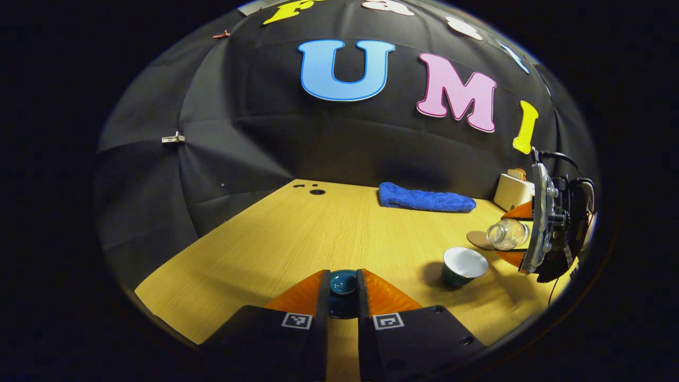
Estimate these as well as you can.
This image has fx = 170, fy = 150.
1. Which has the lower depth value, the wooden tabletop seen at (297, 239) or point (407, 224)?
The wooden tabletop seen at (297, 239).
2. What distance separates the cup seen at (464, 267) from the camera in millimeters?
Around 195 mm.
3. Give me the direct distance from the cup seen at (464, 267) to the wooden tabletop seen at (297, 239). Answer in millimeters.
Around 311 mm.
